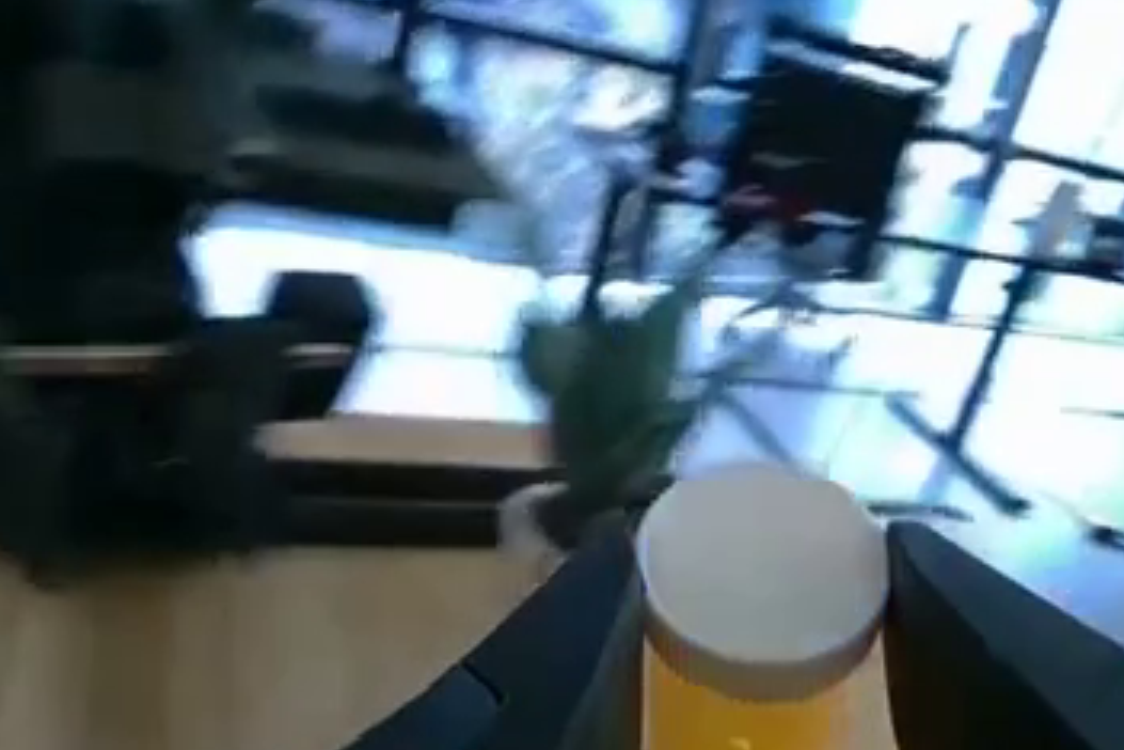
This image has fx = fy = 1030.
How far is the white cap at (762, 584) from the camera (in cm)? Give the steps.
True size ≈ 2.4 cm
Edge pixels: (762, 466), (762, 700)
Apparent size = 700 − 466 = 234 px
Distance from the camera = focal length × true size / apparent size = 1030 × 2.4 / 234 = 10.6 cm
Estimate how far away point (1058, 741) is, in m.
0.064
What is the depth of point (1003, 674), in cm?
7.2
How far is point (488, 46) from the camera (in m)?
3.376
